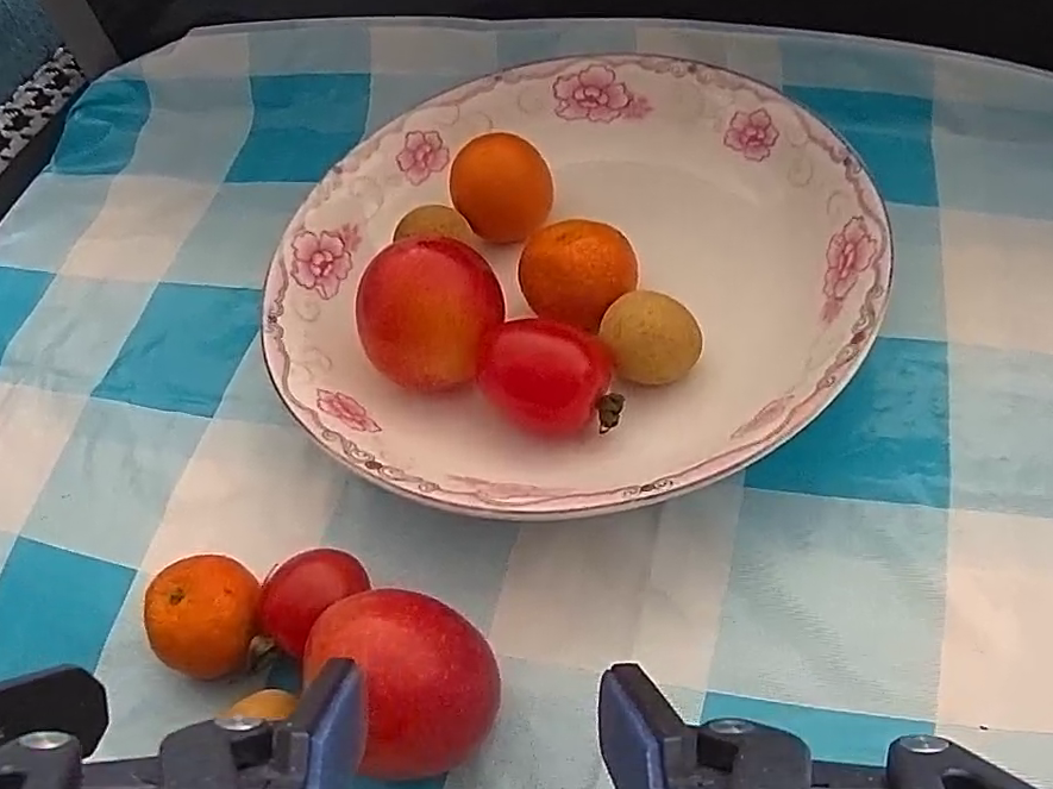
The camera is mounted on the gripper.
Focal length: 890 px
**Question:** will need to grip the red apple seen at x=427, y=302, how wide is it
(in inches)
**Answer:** About 1.5 inches.

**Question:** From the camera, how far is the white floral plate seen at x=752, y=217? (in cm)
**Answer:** About 26.4 centimetres.

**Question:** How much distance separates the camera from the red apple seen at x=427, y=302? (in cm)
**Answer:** About 23.5 centimetres.

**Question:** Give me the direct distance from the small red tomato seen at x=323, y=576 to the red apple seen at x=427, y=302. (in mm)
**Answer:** About 78 millimetres.

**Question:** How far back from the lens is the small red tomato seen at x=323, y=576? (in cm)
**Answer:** About 21.8 centimetres.

